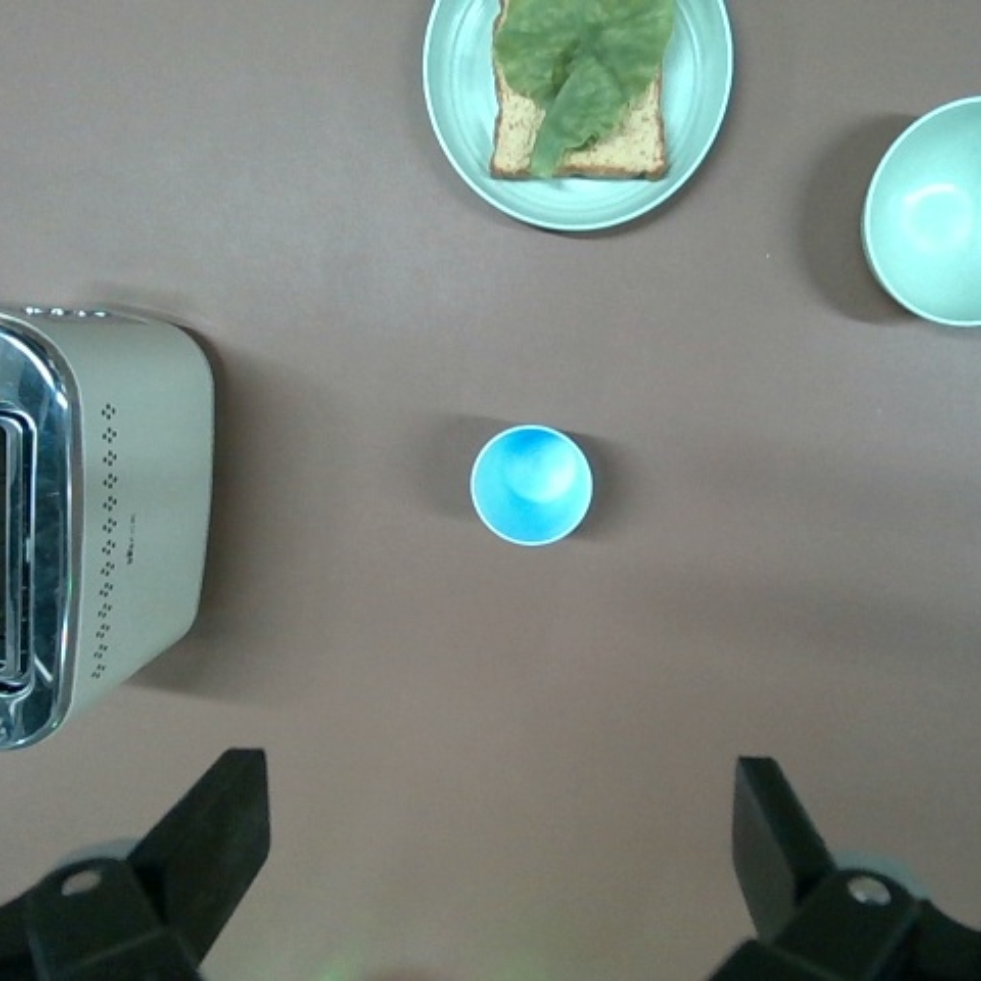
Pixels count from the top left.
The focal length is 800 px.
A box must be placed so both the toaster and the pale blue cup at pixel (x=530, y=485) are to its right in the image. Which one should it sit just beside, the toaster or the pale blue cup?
the toaster

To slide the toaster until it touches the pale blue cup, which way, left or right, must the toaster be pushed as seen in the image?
right

